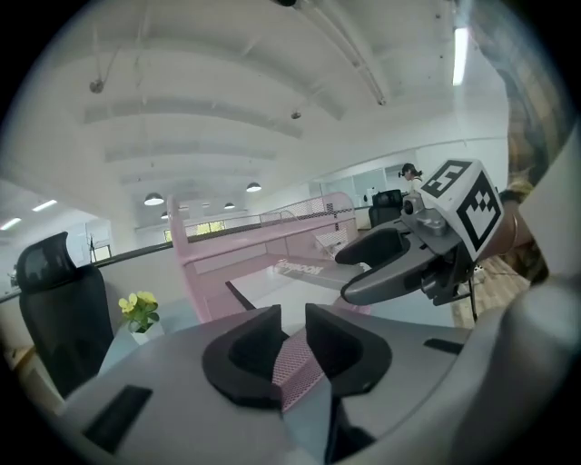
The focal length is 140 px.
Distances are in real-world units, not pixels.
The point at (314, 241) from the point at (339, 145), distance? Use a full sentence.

The distance from the point at (314, 241) to the point at (339, 145) is 3.72 m.

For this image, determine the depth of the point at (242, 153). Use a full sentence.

From the viewpoint of this photo, the point at (242, 153) is 3.81 m away.

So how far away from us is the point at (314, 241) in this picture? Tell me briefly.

The depth at the point at (314, 241) is 0.28 m.

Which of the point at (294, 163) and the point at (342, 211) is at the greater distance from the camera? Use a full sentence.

As for the point at (294, 163) and the point at (342, 211), the farther away is the point at (294, 163).

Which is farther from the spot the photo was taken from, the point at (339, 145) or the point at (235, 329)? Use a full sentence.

Of the pair the point at (339, 145) and the point at (235, 329), the one farther out is the point at (339, 145).

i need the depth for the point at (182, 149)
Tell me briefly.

The depth at the point at (182, 149) is 2.76 m.

